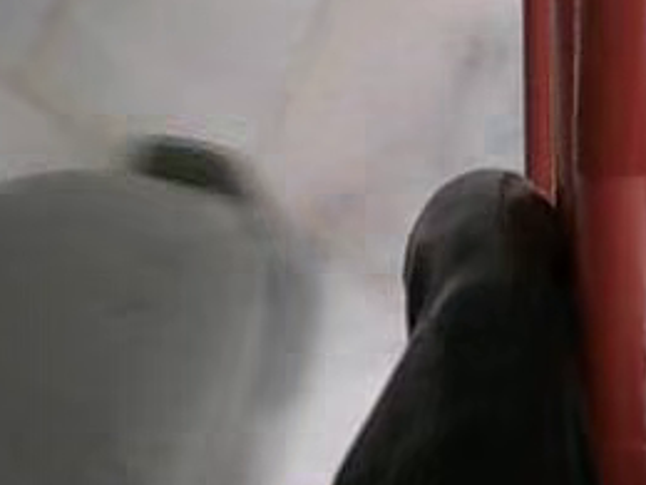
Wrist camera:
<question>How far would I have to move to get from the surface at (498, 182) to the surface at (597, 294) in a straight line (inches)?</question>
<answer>About 0.9 inches.</answer>
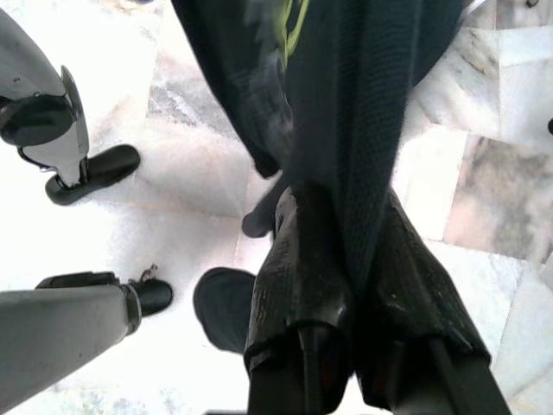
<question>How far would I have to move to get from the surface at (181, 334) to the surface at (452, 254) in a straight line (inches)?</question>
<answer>About 25.6 inches.</answer>
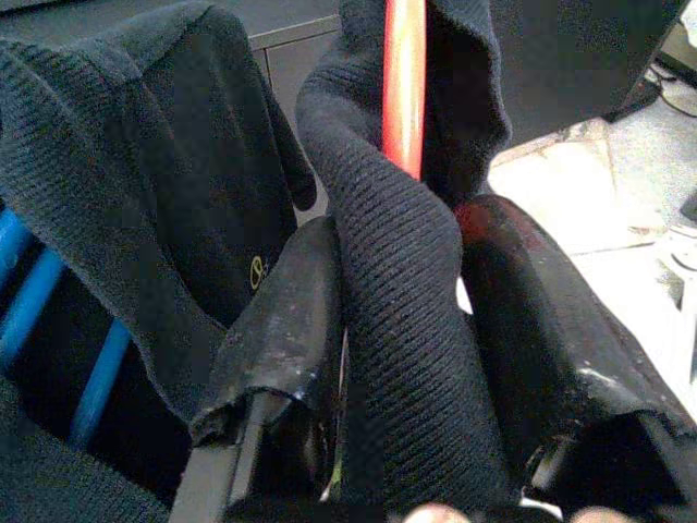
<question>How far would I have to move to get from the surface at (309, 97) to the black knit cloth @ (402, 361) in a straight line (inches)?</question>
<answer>About 2.7 inches.</answer>
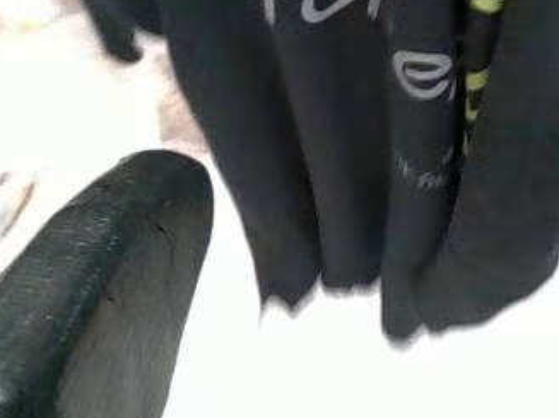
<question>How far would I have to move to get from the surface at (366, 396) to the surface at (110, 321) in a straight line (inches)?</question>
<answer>About 32.0 inches.</answer>
